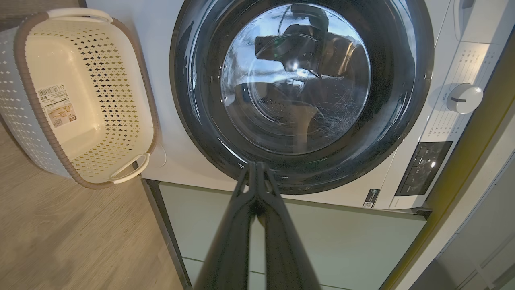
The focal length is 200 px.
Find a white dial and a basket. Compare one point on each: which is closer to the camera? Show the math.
White dial: pixel (465, 96), depth: about 32.8 cm
Basket: pixel (77, 106), depth: about 42.9 cm
Depths: 32.8 < 42.9
Answer: white dial
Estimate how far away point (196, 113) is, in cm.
43.6
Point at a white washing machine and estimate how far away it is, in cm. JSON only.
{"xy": [330, 165], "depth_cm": 43.2}
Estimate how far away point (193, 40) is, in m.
0.372
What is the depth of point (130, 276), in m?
0.632
